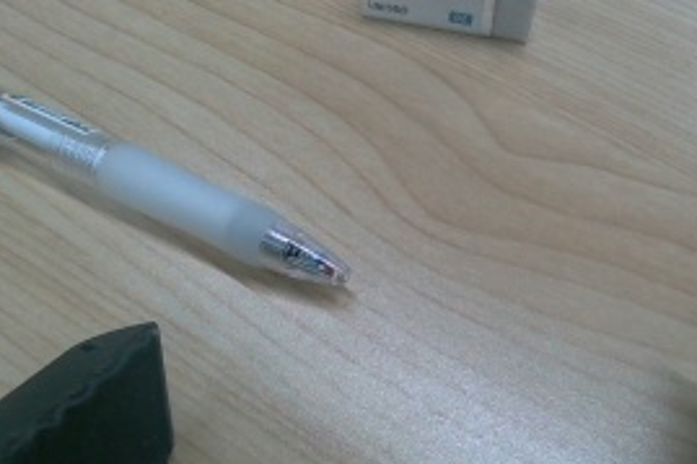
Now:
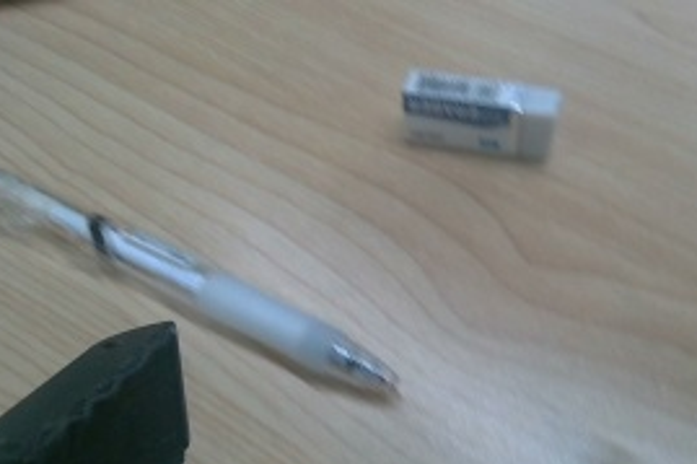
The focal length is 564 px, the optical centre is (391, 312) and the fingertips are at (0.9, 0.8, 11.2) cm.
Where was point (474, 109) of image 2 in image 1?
out of view
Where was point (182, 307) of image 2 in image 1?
[81, 189]
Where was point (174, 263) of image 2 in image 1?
[71, 133]
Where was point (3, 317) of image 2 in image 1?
out of view
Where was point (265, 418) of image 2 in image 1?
[182, 320]
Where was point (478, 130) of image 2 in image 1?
[448, 4]
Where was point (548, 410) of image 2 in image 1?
[529, 311]
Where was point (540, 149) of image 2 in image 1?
[519, 27]
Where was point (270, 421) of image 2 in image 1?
[189, 323]
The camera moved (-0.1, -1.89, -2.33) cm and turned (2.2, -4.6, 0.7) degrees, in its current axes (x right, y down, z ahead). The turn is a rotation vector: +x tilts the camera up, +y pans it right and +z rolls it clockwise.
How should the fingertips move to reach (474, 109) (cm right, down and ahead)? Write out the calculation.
In image 1: out of view, so can't triangulate
Estimated depth ≈ 15.4 cm
Right of the camera = (x - centre x) * depth / focal length = (474 - 391) * 15.4 / 564 = 2.3 cm
Down from the camera = (y - centre y) * depth / focal length = (109 - 312) * 15.4 / 564 = -5.5 cm
From the fingertips = (right, down, depth) - fingertips = (2.3, -5.5, 15.4) - (0.9, 0.8, 11.2) = (1.4, -6.3, 4.2) cm
Between the fingers? no
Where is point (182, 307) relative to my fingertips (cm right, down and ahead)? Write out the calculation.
In image 1: (81, 189)
Lens distortion: small
Without the rotation = (81, 189) rotated by (-2.2, 4.6, -0.7) degrees = (138, 219)
Shift in y = 219 - 307 = -88 px
Pixels from centre = 219 - 312 = -93 px
Depth = (focal length * move down - pixels from centre * move ahead) / shift = (564 * (-1.89) - (-93) * (-2.33)) / (-88) = (-1065.96 - 216.69) / (-88) = -1282.65 / (-88) = 14.6 cm
Right of the camera = (x - centre x) * depth / focal length = (182 - 391) * 14.6 / 564 = -5.4 cm
Down from the camera = (y - centre y) * depth / focal length = (307 - 312) * 14.6 / 564 = -0.1 cm
From the fingertips = (right, down, depth) - fingertips = (-5.4, -0.1, 14.6) - (0.9, 0.8, 11.2) = (-6.3, -0.9, 3.4) cm
Between the fingers? no
